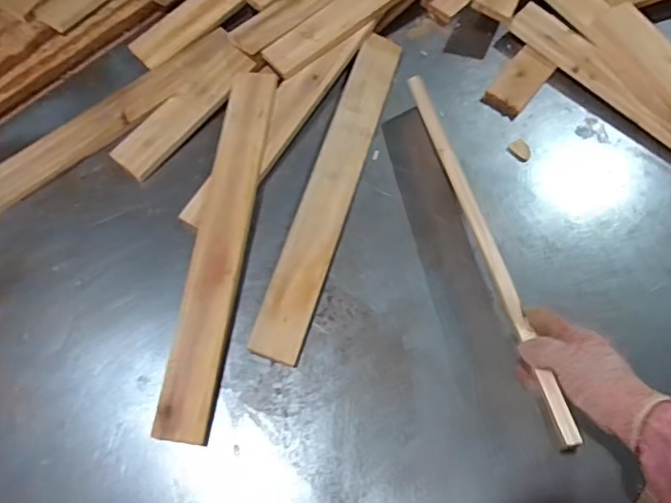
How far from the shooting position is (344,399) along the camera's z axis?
0.59 m

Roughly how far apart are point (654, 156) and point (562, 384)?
0.40 metres

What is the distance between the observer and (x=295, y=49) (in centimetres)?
72.5

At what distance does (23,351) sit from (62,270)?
103 millimetres

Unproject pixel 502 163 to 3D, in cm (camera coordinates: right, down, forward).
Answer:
(22.9, -12.1, 71.3)

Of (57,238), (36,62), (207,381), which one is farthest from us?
(36,62)

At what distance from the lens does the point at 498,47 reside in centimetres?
79.8

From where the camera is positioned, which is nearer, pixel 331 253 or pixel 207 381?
pixel 207 381

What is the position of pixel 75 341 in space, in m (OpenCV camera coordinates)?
(-0.308, 0.107, 0.615)

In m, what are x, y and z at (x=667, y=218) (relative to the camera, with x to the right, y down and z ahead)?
(0.431, -0.042, 0.674)

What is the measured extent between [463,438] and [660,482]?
0.20m

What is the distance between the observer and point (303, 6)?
740mm

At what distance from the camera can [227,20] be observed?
2.524ft

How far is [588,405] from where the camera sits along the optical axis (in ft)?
1.59

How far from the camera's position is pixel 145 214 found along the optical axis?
0.67 metres

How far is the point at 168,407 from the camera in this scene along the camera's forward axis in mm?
569

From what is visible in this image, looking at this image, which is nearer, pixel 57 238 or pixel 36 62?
pixel 57 238

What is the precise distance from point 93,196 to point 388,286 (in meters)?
0.40

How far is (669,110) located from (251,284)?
1.981 ft

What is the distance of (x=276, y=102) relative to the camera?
2.293ft

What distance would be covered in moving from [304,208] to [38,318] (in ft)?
1.13

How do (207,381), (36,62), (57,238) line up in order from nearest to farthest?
(207,381) → (57,238) → (36,62)
